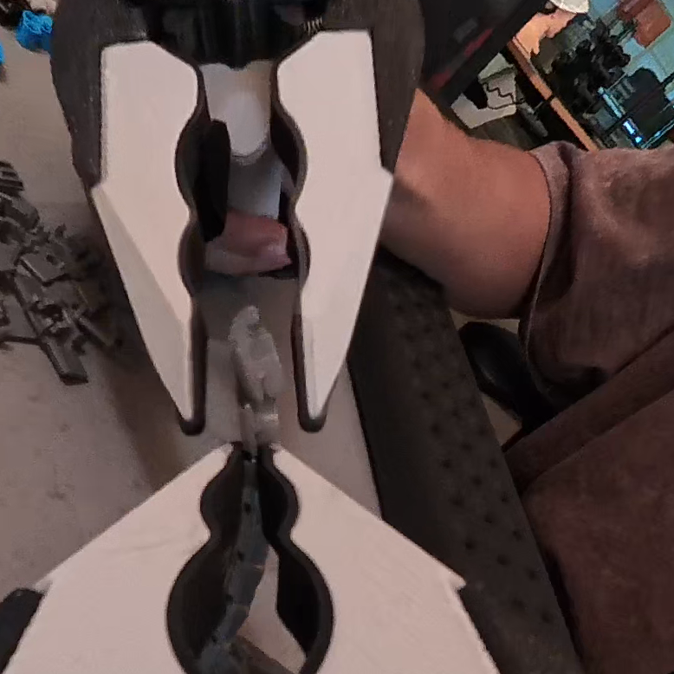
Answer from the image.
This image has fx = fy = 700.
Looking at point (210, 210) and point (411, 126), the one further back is point (411, 126).
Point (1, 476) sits 17 cm from the camera.
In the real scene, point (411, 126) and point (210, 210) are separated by 20 cm, point to point.
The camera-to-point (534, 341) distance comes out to 50 cm.
